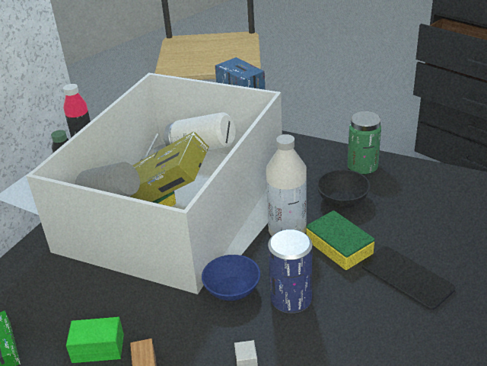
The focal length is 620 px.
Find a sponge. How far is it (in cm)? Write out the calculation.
Pixel: (340, 239)
Edge pixels: (315, 220), (365, 258)
Apparent size = sqrt((365 - 315)**2 + (258 - 220)**2) = 63 px
Actual size ~ 10.9 cm
Depth = focal length * actual size / apparent size = 620 * 10.9 / 63 = 107.3 cm
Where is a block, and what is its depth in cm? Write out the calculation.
Pixel: (95, 340)
Edge pixels: (66, 342), (123, 337)
Apparent size = sqrt((123 - 66)**2 + (342 - 337)**2) = 57 px
Actual size ~ 8.1 cm
Depth = focal length * actual size / apparent size = 620 * 8.1 / 57 = 88.1 cm
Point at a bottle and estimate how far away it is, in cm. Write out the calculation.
Pixel: (286, 188)
Edge pixels: (266, 185), (306, 184)
Apparent size = sqrt((306 - 266)**2 + (185 - 184)**2) = 40 px
Actual size ~ 6.8 cm
Depth = focal length * actual size / apparent size = 620 * 6.8 / 40 = 105.4 cm
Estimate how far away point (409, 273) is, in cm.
101.9
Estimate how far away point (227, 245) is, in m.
1.104
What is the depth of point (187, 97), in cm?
130.4
